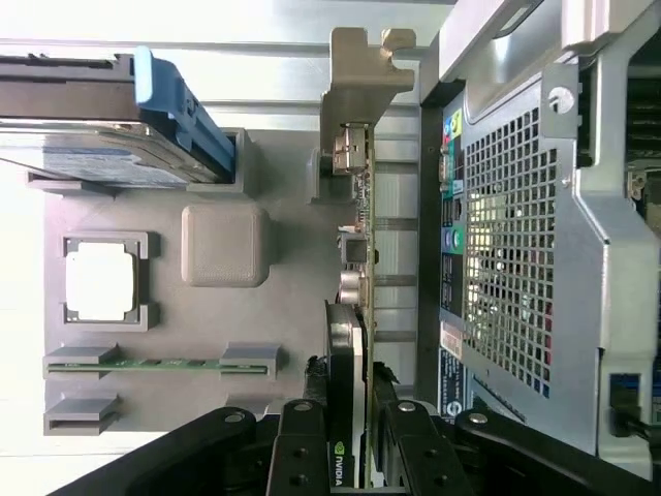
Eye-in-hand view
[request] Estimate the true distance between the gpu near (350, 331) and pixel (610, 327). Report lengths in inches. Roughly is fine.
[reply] Approx. 3 in
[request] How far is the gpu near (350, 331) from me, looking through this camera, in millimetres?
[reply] Approx. 139 mm
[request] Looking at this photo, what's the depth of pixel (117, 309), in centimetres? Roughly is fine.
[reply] Approx. 26 cm
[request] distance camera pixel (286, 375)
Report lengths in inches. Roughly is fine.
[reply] Approx. 11 in
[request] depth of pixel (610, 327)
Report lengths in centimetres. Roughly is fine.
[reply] Approx. 12 cm
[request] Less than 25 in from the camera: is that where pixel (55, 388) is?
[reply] Yes
